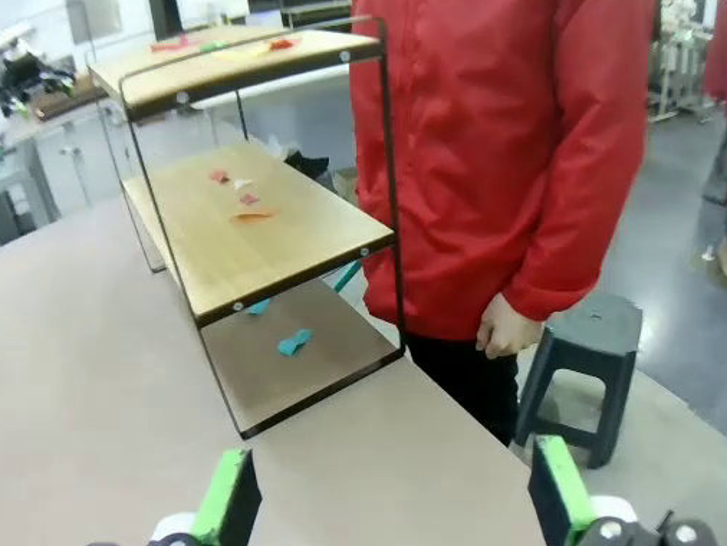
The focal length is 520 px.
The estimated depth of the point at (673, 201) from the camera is 2450 mm.
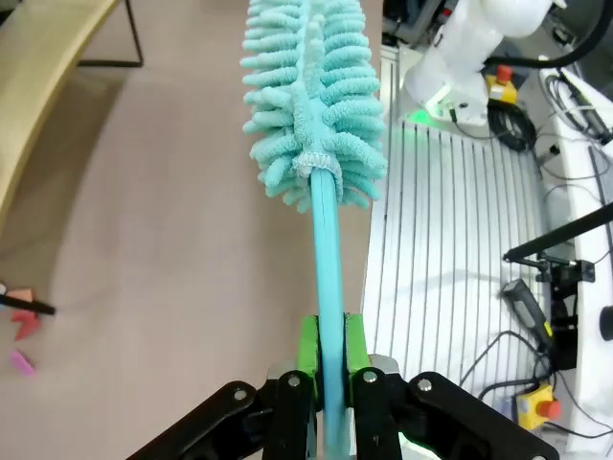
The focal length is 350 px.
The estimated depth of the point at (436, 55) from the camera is 618 mm.
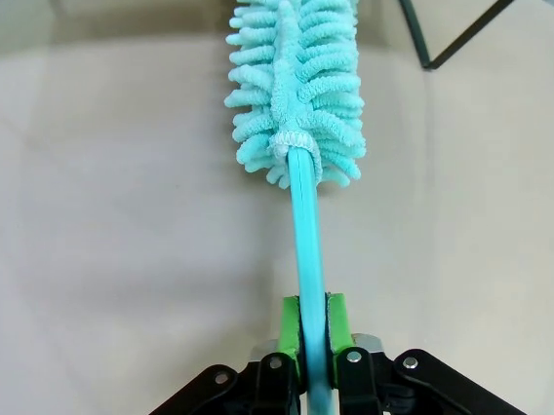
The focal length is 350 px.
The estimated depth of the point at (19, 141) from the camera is 192 mm.
